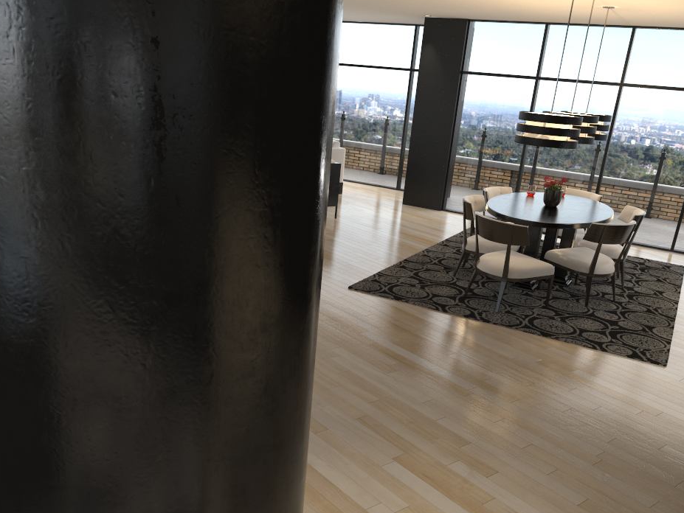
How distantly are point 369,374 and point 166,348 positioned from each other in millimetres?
3331

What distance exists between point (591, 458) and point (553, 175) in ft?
21.8

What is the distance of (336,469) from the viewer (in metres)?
3.17

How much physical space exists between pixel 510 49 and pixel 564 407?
673 cm

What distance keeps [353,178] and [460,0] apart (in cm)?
508

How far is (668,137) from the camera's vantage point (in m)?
8.74

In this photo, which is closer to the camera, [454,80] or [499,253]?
[499,253]

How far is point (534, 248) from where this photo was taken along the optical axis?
6.38 meters

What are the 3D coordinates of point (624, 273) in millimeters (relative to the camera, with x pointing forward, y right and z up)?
(7471, 3209, -194)

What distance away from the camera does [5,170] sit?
3.18 ft

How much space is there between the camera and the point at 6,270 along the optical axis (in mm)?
1010

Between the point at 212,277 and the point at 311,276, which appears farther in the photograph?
the point at 311,276

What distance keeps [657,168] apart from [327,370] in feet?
21.4

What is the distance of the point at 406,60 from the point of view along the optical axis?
37.9ft

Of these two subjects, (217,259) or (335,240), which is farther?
(335,240)

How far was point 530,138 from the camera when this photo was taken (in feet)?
18.9

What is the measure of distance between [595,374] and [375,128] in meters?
8.13

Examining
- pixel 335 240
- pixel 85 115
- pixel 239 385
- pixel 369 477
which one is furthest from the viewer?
pixel 335 240

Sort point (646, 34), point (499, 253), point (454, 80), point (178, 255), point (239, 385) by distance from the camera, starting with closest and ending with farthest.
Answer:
point (178, 255) < point (239, 385) < point (499, 253) < point (646, 34) < point (454, 80)

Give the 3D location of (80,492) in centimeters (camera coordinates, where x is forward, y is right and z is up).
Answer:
(111, -46, -42)

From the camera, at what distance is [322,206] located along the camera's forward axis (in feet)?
3.93

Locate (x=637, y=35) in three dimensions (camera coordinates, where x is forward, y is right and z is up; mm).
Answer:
(8730, 3774, 2797)

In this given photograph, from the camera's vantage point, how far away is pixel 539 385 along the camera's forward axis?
4.35 meters
